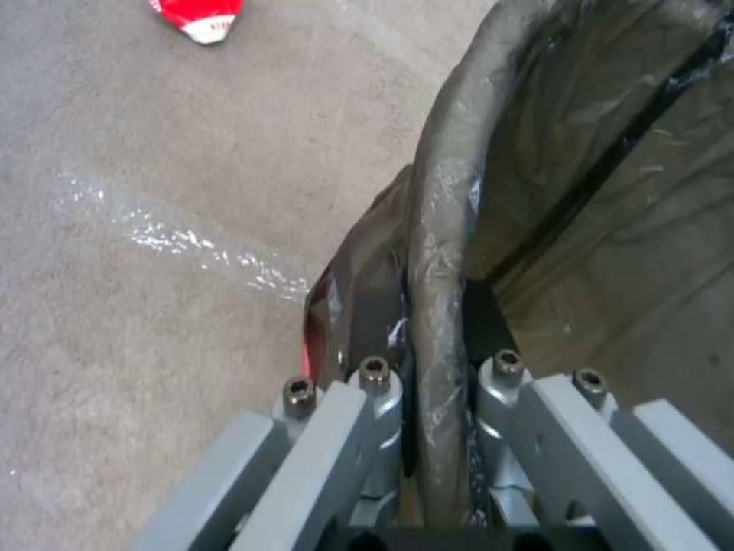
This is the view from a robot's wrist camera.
(1) Work out how far the spot at 113,474 is from the camera's viewpoint. Use cm. Answer in a sentence.
Solution: In camera coordinates, the spot at 113,474 has a depth of 31.5 centimeters.
(2) From where the camera stands, is the spot at 290,32 or the spot at 202,403 closer? Answer in a sentence.
Solution: When the spot at 290,32 and the spot at 202,403 are compared by distance to the camera, the closer is the spot at 202,403.
(3) Who is nearer to the camera, the spot at 64,389 or the spot at 180,230? Answer in a sentence.
Solution: Looking at the spot at 64,389 and the spot at 180,230, what sits nearer the lens is the spot at 64,389.
(4) What depth would a depth sensor at the camera report for the spot at 102,526? Use cm. Answer in a sentence.
Solution: By my estimate, the spot at 102,526 is 30.3 centimeters from the camera.
(5) is the spot at 150,445 closer than 45 centimeters to the camera
Write 1 for yes and 0 for no.
Solution: 1
(6) How far is the spot at 180,230 located from the spot at 202,403? Use cm. Answer in a sentence.
Solution: As the crow flies, the spot at 180,230 to the spot at 202,403 is 14.1 centimeters.
